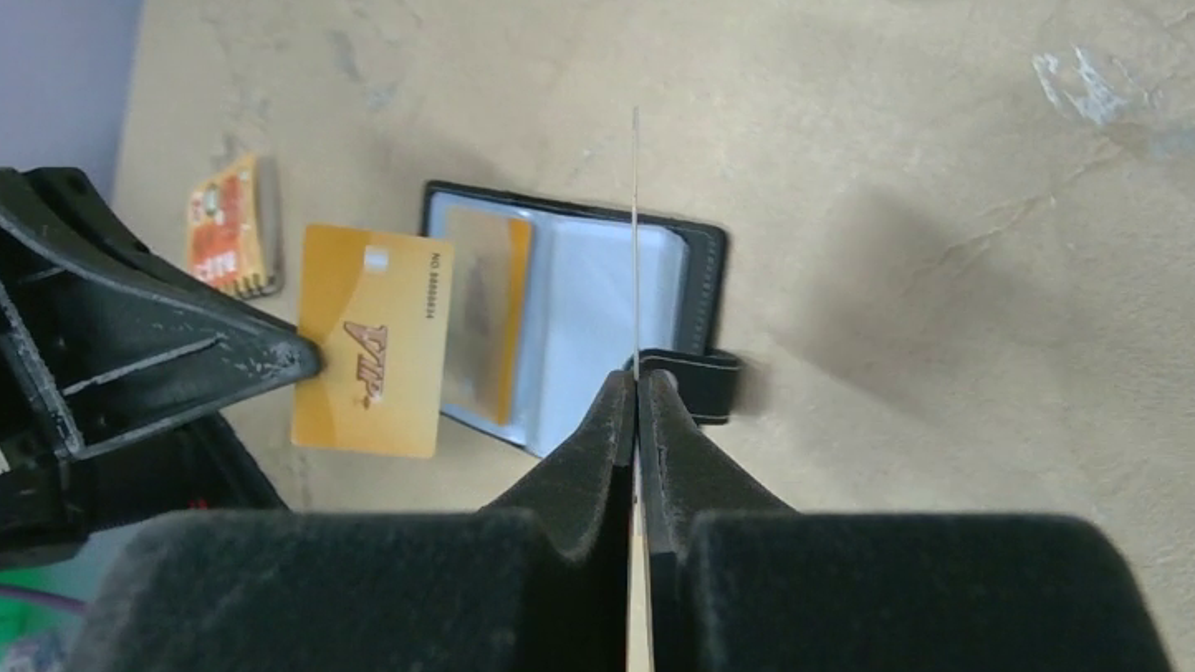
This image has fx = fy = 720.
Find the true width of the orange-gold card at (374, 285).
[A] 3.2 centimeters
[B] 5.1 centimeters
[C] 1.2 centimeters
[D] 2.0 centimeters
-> B
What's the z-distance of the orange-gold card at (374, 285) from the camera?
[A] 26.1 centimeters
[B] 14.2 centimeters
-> A
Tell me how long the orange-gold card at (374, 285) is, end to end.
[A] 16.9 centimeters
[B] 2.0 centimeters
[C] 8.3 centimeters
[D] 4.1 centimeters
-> C
